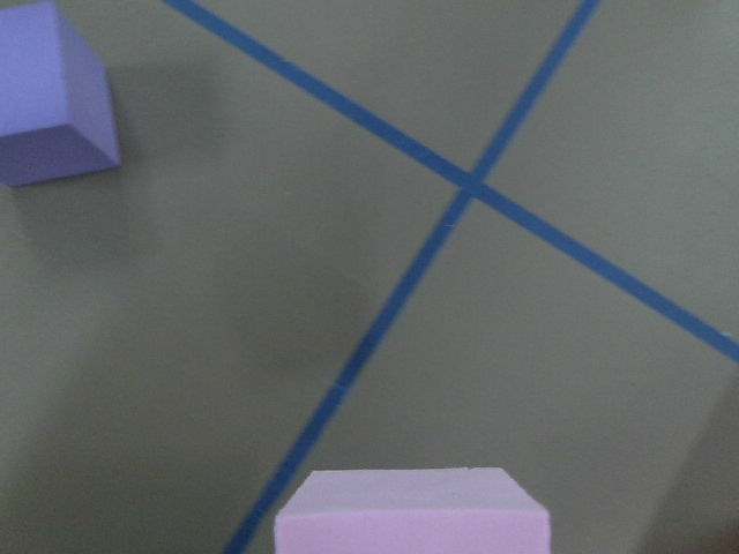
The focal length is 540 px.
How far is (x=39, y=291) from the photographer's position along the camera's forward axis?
29.0 cm

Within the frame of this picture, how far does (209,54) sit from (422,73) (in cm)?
12.4

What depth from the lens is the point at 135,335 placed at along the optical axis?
0.291 meters

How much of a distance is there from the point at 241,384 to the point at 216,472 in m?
0.048

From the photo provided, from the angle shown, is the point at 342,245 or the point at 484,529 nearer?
the point at 484,529

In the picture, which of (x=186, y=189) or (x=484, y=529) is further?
(x=186, y=189)

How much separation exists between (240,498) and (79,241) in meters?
0.165

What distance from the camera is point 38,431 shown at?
284mm

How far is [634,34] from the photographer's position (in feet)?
1.072

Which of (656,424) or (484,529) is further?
(656,424)

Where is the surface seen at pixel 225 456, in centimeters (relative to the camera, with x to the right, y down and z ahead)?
(-7.7, 9.6, 28.9)

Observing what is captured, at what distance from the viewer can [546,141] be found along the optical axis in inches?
12.48

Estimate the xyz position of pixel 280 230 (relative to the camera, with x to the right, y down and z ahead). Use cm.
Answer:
(-5.0, -2.8, 30.2)

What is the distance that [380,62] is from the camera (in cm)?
31.5

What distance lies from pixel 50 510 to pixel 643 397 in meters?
0.331

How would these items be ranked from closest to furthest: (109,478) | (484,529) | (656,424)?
(484,529) → (109,478) → (656,424)

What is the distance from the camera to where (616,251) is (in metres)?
0.314

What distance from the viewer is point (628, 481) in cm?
30.2

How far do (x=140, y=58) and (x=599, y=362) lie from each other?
316mm

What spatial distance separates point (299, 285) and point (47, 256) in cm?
13.8

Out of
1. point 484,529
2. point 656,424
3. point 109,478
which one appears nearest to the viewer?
point 484,529

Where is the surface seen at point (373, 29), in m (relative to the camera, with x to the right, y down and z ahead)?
(0.002, -0.148, 0.317)

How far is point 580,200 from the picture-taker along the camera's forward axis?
1.034ft
